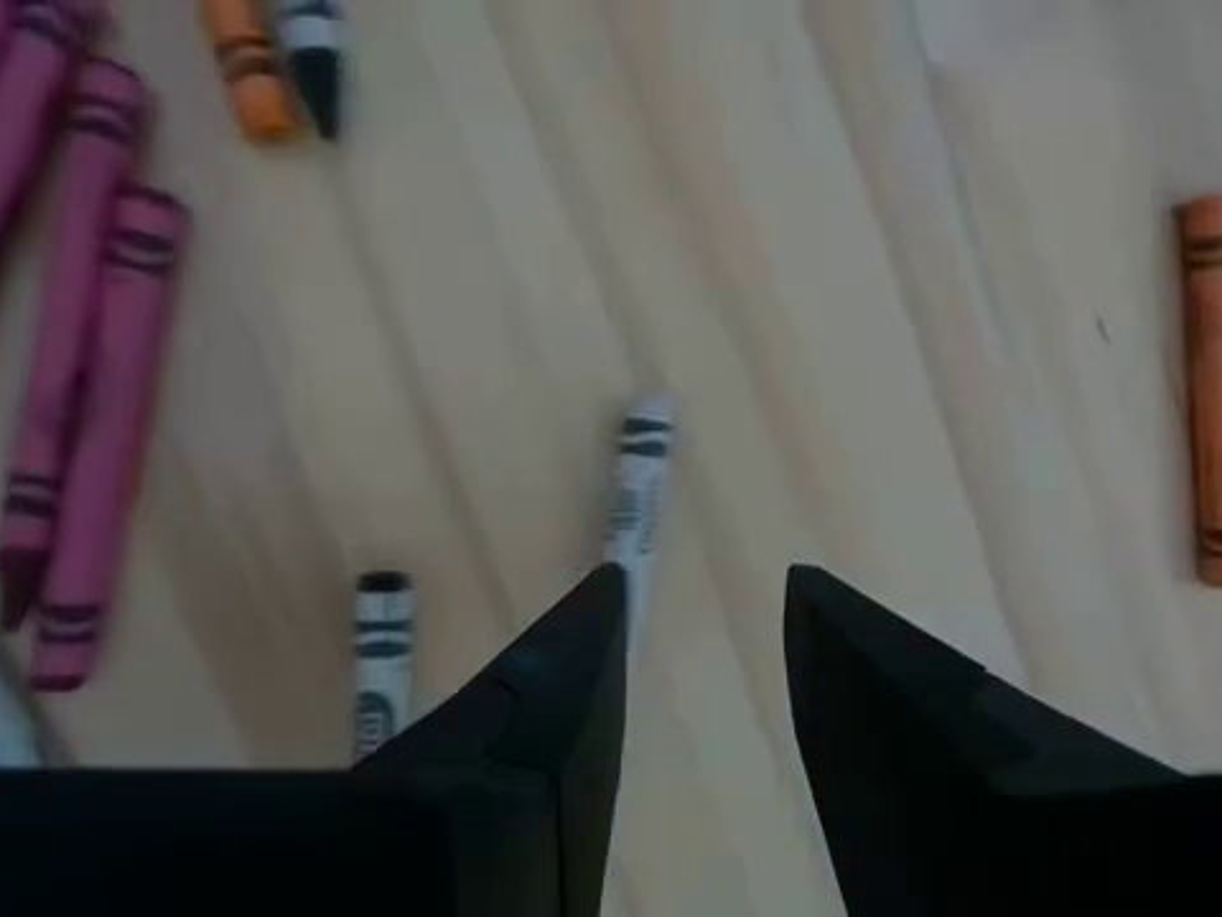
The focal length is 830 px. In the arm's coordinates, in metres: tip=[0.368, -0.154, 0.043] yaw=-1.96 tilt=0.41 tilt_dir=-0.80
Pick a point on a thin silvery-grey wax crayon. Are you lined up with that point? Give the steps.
Thin silvery-grey wax crayon: pixel (635, 490)
Spot straight below the gripper: (645, 568)
Error right in the picture: about -0.002 m
Error up in the picture: about 0.014 m
Picture right, in the arm's axes = (cos(yaw), sin(yaw)) = (cos(-1.96), sin(-1.96)) = (-0.379, -0.925)
Picture up, in the arm's axes = (-sin(yaw), cos(yaw)) = (0.925, -0.379)
Move = error right * picture right + error up * picture up = -0.002 * (-0.379, -0.925) + 0.014 * (0.925, -0.379) = (0.014, -0.003) m
New position = tip + move = (0.368, -0.154) + (0.014, -0.003) = (0.382, -0.157) m
Distance to move = sqrt(0.014^2 + (-0.003)^2) = 0.014 m
Lined up (within 0.02 m)? 0.014 < 0.02, so yes
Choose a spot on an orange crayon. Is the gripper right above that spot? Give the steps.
Orange crayon: pixel (1207, 385)
Spot straight below the gripper: (645, 568)
Error right in the picture: about 0.119 m
Error up in the picture: about 0.036 m
Picture right, in the arm's axes = (cos(yaw), sin(yaw)) = (cos(-1.96), sin(-1.96)) = (-0.379, -0.925)
Picture up, in the arm's axes = (-sin(yaw), cos(yaw)) = (0.925, -0.379)
Move = error right * picture right + error up * picture up = 0.119 * (-0.379, -0.925) + 0.036 * (0.925, -0.379) = (-0.012, -0.124) m
New position = tip + move = (0.368, -0.154) + (-0.012, -0.124) = (0.356, -0.278) m
Distance to move = sqrt((-0.012)^2 + (-0.124)^2) = 0.125 m
Lined up (within 0.02 m)? 0.125 >= 0.02, so no
